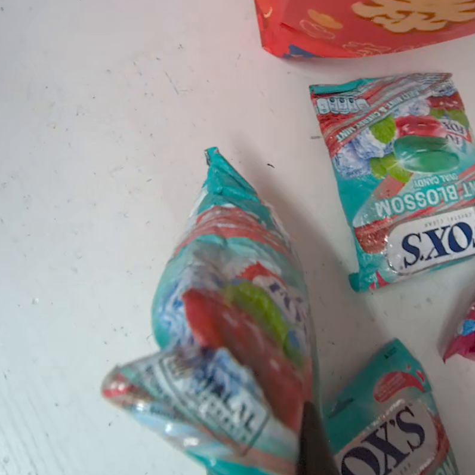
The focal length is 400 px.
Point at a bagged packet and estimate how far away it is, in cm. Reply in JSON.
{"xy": [418, 197], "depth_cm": 26.8}
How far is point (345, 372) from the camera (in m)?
0.256
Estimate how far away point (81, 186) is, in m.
0.235
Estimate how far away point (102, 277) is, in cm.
22.6
